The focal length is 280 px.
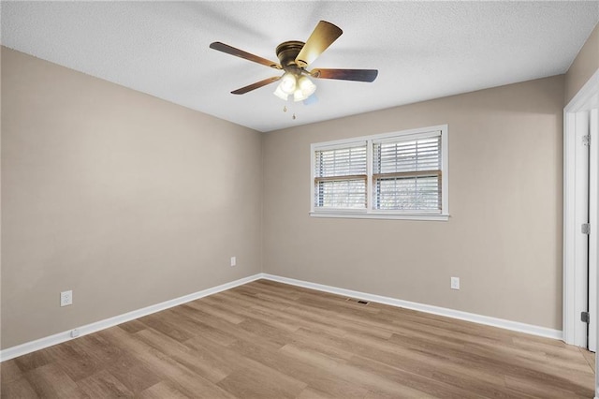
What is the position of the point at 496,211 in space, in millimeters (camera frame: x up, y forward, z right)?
(-119, 2828, 1998)

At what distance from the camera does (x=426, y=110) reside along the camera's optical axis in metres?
3.23

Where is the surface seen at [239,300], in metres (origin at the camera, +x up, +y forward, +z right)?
(-1.28, 3.55, -0.77)

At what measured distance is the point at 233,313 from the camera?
3.13 meters

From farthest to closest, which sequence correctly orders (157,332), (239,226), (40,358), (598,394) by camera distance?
(239,226) > (157,332) > (40,358) > (598,394)

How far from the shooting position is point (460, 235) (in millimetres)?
3014

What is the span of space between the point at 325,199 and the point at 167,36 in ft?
9.06

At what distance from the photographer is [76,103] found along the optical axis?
8.41ft

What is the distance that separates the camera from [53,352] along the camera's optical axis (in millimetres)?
2277

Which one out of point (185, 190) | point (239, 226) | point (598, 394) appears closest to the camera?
point (598, 394)

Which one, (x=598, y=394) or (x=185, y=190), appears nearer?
(x=598, y=394)

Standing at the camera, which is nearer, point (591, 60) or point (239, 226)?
point (591, 60)

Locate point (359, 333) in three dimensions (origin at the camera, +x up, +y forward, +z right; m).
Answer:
(-1.27, 2.65, 0.57)

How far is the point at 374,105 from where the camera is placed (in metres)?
3.39

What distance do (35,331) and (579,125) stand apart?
16.2 feet

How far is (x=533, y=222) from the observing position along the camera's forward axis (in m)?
2.66

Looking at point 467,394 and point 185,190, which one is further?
point 185,190

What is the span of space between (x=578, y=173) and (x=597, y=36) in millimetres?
1103

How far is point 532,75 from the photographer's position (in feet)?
8.46

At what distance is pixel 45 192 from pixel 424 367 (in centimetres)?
339

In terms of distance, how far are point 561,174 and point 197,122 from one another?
3970 millimetres

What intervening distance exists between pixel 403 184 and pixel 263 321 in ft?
7.51

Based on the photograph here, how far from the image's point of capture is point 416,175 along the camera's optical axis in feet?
10.9
